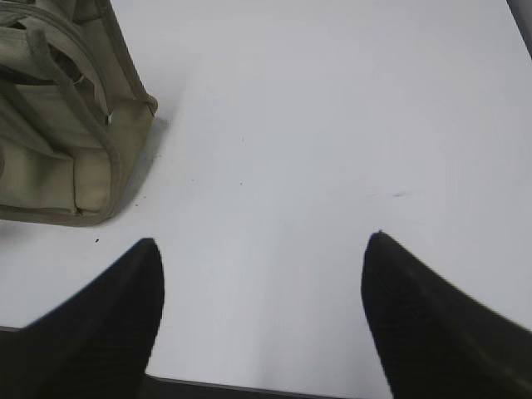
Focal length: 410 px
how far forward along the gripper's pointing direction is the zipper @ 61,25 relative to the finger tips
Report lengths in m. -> ~0.205 m
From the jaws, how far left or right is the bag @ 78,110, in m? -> left: 0.131 m
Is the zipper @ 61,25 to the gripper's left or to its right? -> left
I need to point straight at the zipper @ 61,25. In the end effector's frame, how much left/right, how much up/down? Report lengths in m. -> left: 0.134 m / up: 0.056 m
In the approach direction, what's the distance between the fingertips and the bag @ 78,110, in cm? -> ~19.9 cm
